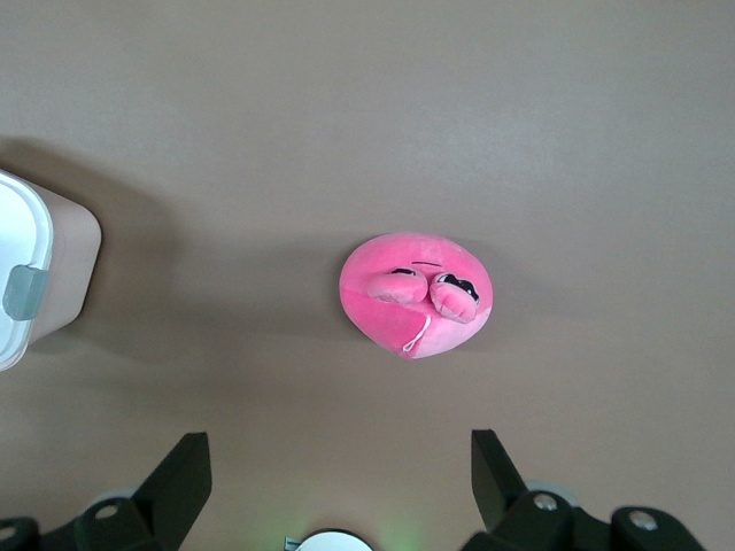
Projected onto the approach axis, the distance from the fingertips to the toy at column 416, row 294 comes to 27.8 cm.
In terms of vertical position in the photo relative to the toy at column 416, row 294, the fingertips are further down.
